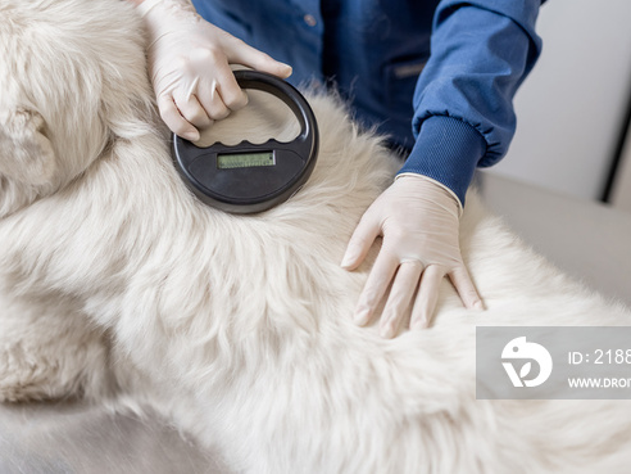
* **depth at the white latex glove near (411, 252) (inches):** 43.8
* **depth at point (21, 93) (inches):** 41.4
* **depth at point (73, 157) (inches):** 43.1
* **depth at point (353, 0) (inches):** 53.7
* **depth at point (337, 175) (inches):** 46.2
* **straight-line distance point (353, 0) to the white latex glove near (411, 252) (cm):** 38.4
